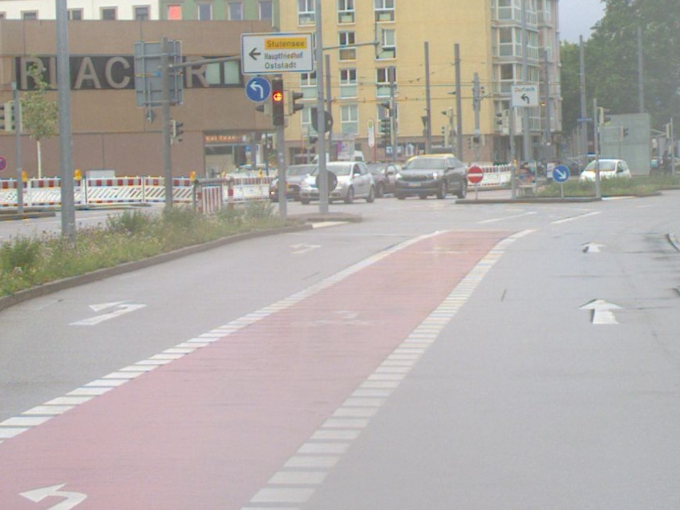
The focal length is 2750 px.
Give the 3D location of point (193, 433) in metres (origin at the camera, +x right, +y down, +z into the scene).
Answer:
(-0.83, 1.01, 15.70)

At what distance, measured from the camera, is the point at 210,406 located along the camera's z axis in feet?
56.9

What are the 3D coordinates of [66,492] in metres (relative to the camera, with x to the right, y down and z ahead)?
(-1.28, 1.10, 12.91)

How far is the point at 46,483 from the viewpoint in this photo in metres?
13.1

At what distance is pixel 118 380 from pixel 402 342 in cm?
453

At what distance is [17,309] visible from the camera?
2827cm

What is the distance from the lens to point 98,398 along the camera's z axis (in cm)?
1799

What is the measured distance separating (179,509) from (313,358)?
924 centimetres

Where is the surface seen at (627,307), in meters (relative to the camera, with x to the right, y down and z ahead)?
(3.04, 0.56, 29.01)

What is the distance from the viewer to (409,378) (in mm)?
19645

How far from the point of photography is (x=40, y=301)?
30136 millimetres

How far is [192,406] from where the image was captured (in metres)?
17.4

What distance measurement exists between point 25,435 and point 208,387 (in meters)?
3.34

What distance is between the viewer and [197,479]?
43.7ft

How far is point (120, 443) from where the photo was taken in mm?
15166

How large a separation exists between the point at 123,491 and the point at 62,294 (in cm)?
1912
